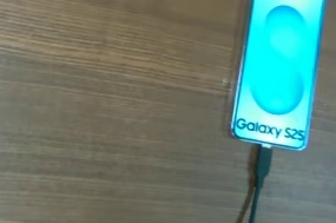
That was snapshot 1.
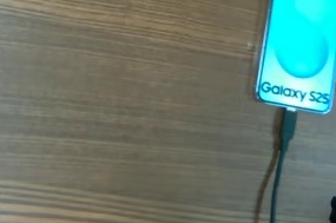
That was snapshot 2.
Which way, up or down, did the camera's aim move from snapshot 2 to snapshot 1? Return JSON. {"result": "up"}
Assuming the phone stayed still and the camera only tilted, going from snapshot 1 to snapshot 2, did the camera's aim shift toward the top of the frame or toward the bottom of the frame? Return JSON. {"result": "toward the bottom of the frame"}
